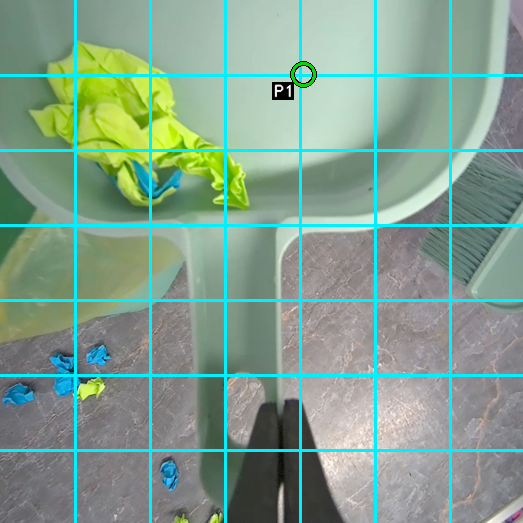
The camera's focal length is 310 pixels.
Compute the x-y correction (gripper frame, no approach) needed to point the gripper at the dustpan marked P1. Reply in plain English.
12 millimeters to the right and 90 millimeters up should do it.

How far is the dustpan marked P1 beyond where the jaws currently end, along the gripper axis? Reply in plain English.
Close to 62 millimeters.

